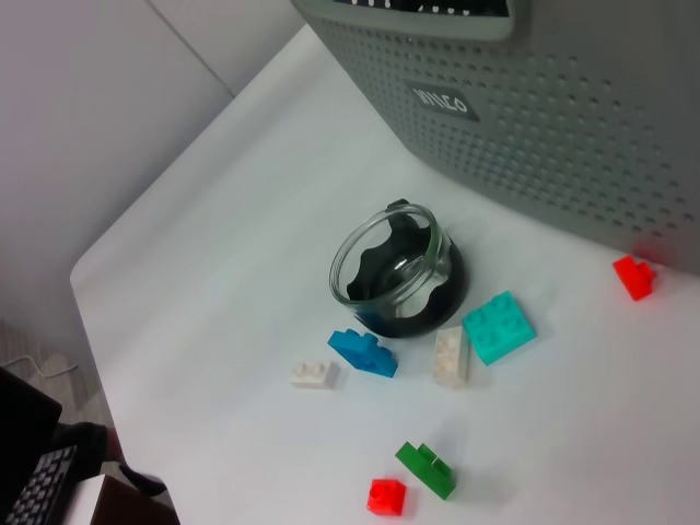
Prompt: From the camera's view, which side of the teal block seen at [497, 327] faces away from the small white block seen at [310, 374], left or right, so a sideways reach there won't hit the small white block seen at [310, 374]?
Response: right

Prompt: If the box drawn around the teal block seen at [497, 327] is expanded until it covers the blue block seen at [361, 350] too, which vertical edge of the box stays where it was, the right or left one?
Response: right

